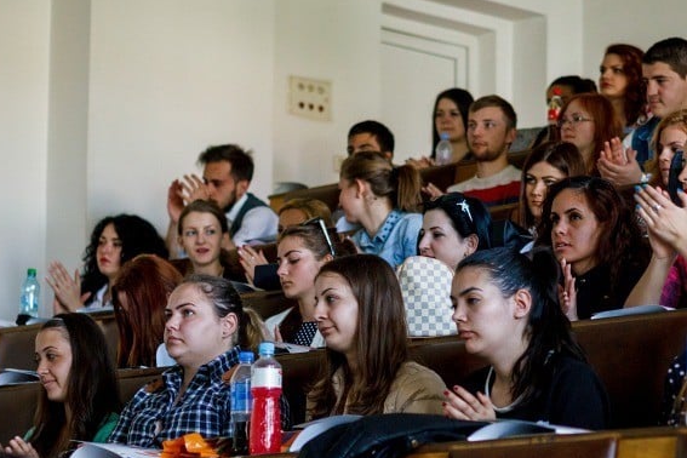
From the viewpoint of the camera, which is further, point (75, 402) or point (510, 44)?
point (510, 44)

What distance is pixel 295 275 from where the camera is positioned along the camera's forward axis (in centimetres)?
418

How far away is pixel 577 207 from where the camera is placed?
3.73 metres

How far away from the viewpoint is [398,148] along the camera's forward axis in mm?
7541

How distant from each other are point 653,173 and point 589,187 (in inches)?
23.4

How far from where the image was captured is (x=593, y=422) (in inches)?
109

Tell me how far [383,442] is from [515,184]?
127 inches

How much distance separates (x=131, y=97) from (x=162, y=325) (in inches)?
86.3

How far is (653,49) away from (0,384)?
8.06 ft

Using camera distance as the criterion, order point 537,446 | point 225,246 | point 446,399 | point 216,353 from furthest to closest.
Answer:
point 225,246 > point 216,353 > point 446,399 > point 537,446

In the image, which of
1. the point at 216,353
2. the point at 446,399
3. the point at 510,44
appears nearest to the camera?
the point at 446,399

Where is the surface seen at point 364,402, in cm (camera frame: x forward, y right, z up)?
(322, 4, -37)

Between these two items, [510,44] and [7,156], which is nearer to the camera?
[7,156]

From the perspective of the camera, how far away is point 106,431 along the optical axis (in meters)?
3.81

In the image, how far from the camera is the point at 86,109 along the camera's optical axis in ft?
20.7

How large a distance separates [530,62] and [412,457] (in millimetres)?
5501

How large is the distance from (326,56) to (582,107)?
2.12 meters

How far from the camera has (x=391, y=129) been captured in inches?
297

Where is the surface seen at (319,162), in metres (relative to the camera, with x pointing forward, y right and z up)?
(7.19, -0.11, 0.31)

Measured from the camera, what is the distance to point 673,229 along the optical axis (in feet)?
10.9

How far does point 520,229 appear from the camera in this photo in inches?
173

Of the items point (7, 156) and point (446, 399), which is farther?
point (7, 156)

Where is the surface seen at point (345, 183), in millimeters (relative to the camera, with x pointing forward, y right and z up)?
(5029, 8, 148)
